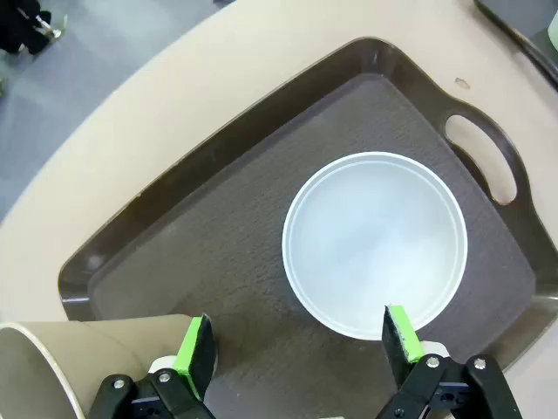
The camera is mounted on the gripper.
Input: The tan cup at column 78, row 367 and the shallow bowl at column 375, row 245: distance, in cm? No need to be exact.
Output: 20 cm.
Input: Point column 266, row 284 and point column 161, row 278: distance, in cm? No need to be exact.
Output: 9 cm.
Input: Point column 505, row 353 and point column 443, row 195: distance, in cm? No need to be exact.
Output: 14 cm.
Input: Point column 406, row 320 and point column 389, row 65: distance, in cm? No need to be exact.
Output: 22 cm.
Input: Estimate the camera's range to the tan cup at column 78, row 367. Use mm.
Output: 101 mm.
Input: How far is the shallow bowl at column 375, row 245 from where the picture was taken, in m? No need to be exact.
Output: 0.22 m.
